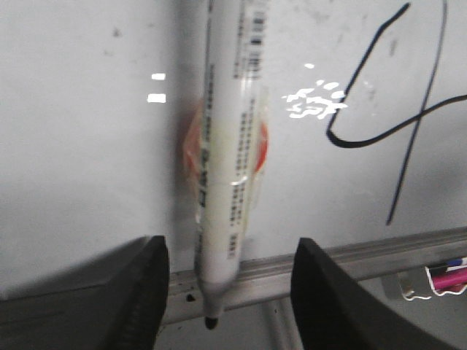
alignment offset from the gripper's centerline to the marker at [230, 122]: 0.0 inches to the left, then 1.9 inches up
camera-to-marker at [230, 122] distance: 3.9 inches
